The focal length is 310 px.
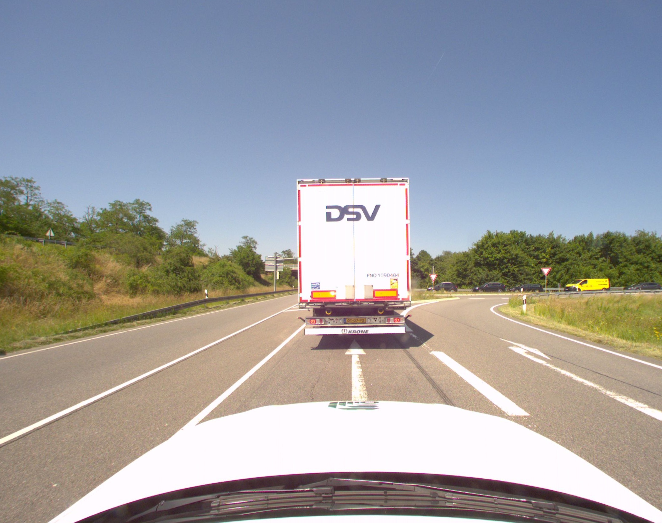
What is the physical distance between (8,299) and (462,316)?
20.0 m

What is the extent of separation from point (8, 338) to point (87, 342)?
5.26 ft

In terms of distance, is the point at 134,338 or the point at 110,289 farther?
the point at 110,289

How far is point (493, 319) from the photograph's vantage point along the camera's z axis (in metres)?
12.9

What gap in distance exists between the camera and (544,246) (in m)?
49.5

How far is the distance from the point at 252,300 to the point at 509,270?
41.1 metres

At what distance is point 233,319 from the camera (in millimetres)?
14216

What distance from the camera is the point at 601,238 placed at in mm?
50542

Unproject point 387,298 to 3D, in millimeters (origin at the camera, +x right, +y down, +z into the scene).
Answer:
(1317, 847, 6958)

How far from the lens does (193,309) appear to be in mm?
18875

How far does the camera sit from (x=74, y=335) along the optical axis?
9804mm

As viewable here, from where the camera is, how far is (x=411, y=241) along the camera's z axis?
697 centimetres

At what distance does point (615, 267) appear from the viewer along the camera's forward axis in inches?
1973

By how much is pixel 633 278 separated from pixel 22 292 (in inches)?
2698

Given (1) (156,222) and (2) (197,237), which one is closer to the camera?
(1) (156,222)

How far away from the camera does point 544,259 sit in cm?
4818

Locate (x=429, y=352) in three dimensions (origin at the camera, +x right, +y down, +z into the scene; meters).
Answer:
(2.25, 2.03, 6.73)

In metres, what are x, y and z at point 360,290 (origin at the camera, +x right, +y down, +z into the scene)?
(0.75, 0.72, 7.45)

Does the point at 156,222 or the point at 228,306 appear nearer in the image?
the point at 228,306

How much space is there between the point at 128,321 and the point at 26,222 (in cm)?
2882

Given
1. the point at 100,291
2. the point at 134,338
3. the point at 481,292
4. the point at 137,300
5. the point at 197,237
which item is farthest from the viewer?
the point at 197,237

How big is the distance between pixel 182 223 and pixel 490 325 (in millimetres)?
84977

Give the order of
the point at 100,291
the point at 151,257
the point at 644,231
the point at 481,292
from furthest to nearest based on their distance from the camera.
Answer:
the point at 644,231 > the point at 481,292 > the point at 151,257 > the point at 100,291
